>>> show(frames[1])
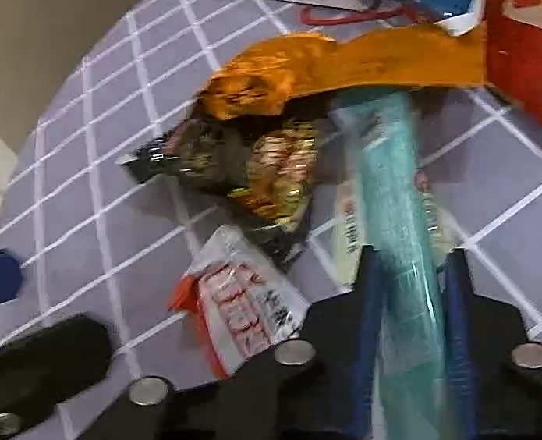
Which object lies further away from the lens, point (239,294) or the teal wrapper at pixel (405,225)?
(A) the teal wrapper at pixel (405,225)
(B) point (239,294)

B

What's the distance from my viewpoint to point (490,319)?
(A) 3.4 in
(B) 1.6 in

A

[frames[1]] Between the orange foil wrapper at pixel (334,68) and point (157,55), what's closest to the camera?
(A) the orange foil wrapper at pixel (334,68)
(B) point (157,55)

A

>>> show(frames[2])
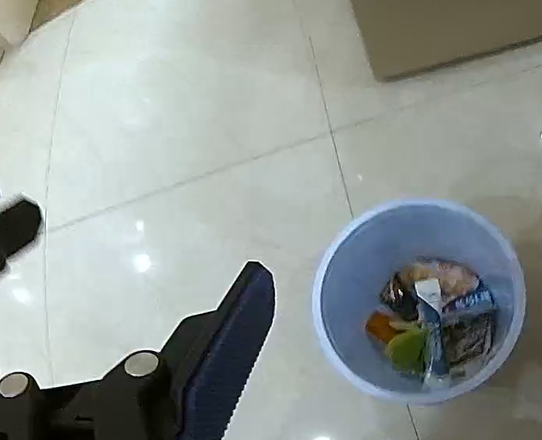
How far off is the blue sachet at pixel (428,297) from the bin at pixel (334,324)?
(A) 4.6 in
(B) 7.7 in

B

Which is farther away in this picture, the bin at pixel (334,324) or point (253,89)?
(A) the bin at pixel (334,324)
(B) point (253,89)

B

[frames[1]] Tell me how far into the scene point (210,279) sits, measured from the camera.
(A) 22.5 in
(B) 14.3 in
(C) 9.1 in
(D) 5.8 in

D

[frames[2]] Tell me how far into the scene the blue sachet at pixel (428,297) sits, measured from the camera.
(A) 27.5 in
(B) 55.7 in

A

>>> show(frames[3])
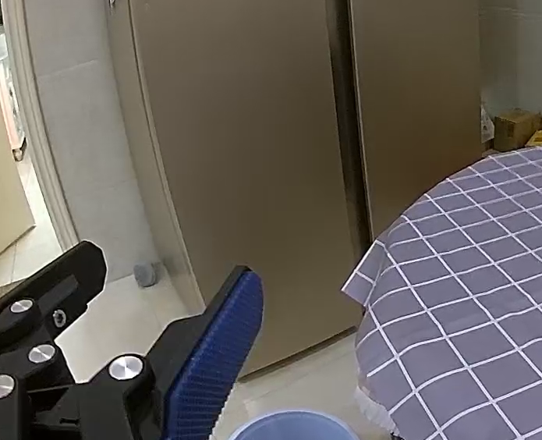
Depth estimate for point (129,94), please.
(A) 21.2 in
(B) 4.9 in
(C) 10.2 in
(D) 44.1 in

D

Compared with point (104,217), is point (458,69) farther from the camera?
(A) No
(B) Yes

A

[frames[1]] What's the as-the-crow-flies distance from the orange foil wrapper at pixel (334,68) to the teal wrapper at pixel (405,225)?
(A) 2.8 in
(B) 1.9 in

A

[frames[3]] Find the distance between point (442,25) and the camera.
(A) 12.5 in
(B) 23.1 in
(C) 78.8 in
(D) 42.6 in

D

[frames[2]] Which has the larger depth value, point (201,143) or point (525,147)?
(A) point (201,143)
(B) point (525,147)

A

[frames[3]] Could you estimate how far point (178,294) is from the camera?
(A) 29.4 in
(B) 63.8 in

B

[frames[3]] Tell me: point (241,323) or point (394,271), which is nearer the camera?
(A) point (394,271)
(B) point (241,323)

B

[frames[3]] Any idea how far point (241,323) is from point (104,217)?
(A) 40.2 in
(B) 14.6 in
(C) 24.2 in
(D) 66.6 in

D

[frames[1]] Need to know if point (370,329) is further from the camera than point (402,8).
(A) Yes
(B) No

B

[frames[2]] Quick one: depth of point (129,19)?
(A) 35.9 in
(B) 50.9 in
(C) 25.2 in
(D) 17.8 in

B

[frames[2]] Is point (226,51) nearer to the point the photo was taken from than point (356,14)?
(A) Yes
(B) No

B

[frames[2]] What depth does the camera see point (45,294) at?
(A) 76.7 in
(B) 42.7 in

B

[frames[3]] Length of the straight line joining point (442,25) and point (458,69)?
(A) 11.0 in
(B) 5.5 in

B

